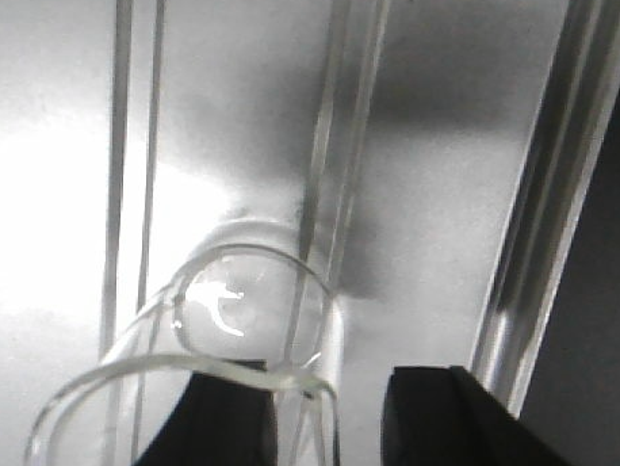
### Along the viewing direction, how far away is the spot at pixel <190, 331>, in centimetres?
16.3 cm.

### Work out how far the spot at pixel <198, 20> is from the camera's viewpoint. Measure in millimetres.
142 mm.

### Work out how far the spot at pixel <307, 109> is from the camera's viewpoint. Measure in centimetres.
14.5 cm.

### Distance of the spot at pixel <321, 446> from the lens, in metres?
0.176 m.

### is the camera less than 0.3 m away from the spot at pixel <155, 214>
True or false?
True.

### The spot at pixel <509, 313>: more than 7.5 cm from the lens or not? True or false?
True.

